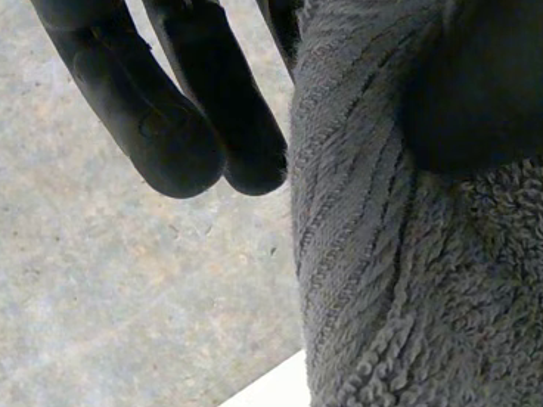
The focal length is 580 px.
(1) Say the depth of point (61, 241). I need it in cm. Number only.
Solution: 56.1
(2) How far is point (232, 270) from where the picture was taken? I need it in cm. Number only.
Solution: 57.3
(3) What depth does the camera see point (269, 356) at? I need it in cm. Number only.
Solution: 58.1
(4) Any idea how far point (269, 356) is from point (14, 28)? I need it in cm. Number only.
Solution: 38.2
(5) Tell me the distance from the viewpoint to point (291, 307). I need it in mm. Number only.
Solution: 581
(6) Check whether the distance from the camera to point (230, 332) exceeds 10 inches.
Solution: yep
